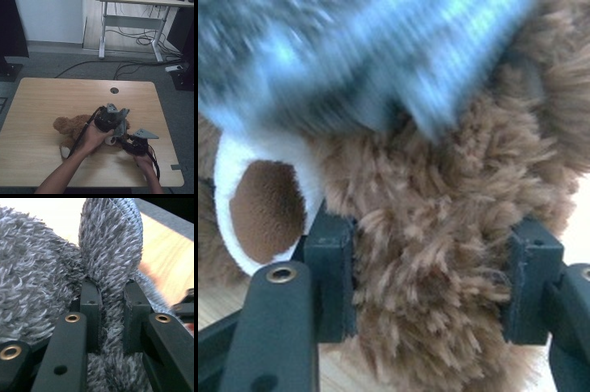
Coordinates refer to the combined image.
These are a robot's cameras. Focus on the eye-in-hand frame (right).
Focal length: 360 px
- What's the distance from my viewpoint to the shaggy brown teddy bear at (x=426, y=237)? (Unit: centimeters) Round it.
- 8 centimeters
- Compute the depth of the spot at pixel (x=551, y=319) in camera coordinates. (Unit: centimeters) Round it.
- 7 centimeters
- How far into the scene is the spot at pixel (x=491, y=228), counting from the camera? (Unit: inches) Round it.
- 3 inches
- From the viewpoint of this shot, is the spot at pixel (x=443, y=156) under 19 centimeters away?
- yep
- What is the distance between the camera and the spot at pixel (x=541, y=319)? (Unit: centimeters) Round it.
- 8 centimeters
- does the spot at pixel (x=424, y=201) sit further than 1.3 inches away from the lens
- yep
